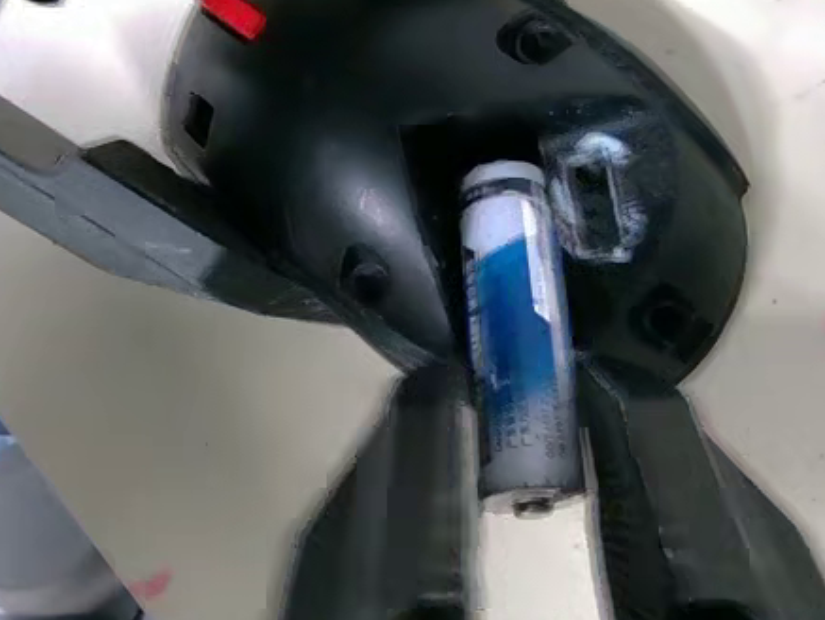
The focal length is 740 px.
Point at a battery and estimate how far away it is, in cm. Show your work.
Location: (520, 344)
Opposite edges: (507, 160), (533, 513)
Apparent size = √((533 − 507)² + (513 − 160)²) = 354 px
Physical size ≈ 5.0 cm
Depth = focal length × physical size / apparent size = 740 × 5.0 / 354 = 10.5 cm
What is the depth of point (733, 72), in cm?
12.1
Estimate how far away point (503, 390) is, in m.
0.09
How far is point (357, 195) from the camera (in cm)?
11.2
